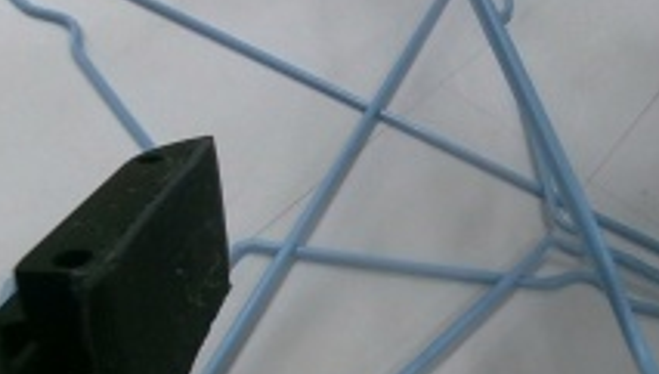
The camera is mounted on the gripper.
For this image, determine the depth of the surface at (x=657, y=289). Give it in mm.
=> 279mm
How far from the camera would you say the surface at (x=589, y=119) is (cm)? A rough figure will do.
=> 35cm
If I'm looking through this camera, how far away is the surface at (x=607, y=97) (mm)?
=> 362mm
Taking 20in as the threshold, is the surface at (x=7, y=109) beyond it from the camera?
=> no
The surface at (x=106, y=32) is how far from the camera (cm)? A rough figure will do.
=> 35cm
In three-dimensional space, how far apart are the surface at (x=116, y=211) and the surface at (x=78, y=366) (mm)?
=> 19mm
